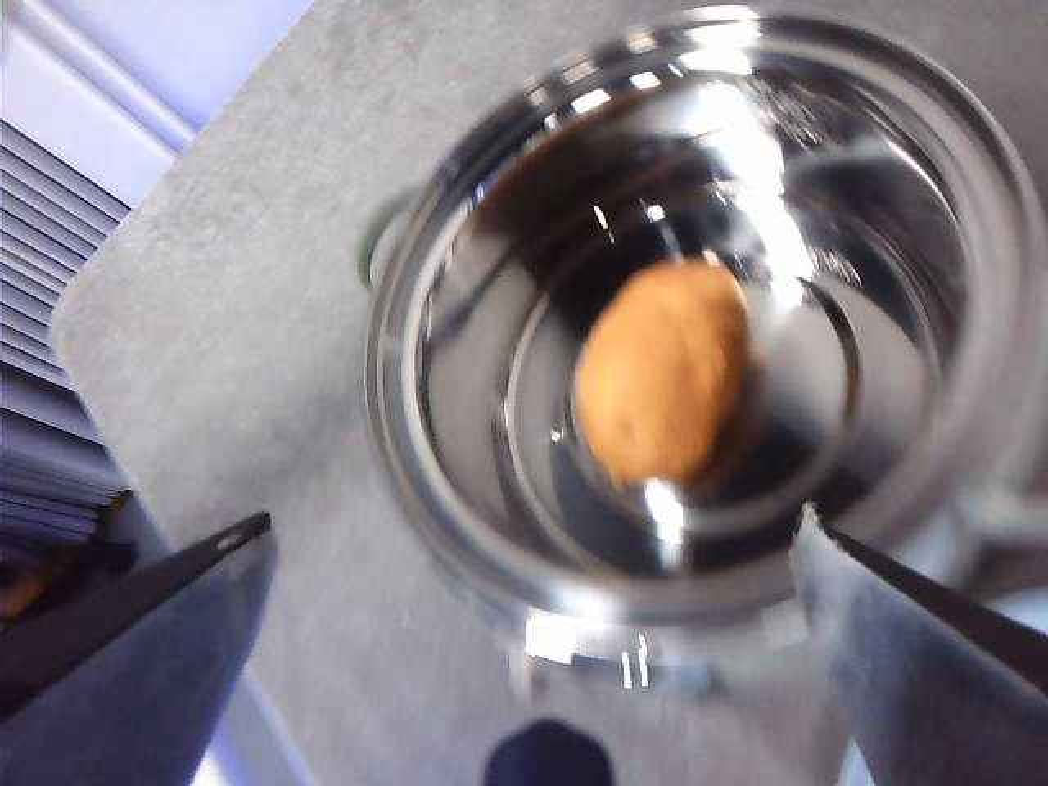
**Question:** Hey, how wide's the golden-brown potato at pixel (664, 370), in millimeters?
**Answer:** 66 millimeters

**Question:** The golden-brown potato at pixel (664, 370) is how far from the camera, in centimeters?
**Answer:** 27.7 centimeters

